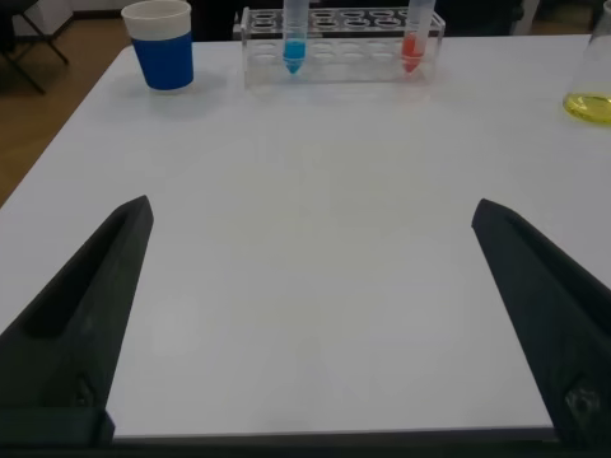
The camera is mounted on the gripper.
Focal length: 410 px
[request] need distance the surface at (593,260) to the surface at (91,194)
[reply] 0.409 meters
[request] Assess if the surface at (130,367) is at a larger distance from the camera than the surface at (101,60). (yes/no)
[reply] no
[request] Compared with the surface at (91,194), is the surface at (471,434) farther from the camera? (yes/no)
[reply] no
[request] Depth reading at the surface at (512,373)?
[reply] 0.248 meters
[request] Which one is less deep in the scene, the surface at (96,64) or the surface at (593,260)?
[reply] the surface at (593,260)
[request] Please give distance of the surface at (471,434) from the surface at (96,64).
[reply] 2.724 meters
